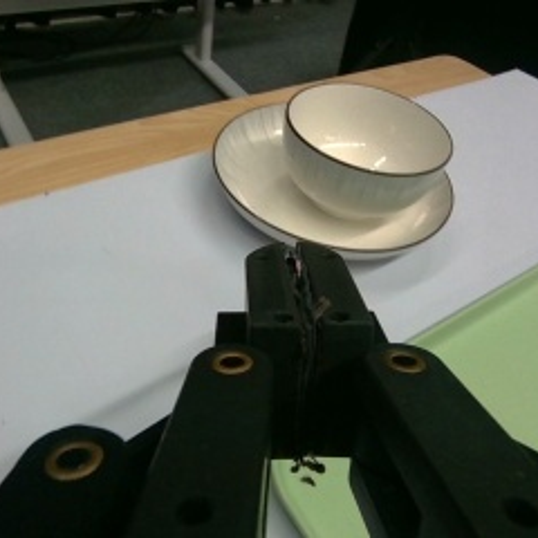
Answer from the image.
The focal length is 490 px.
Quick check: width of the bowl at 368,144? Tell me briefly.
The bowl at 368,144: about 11.1 cm.
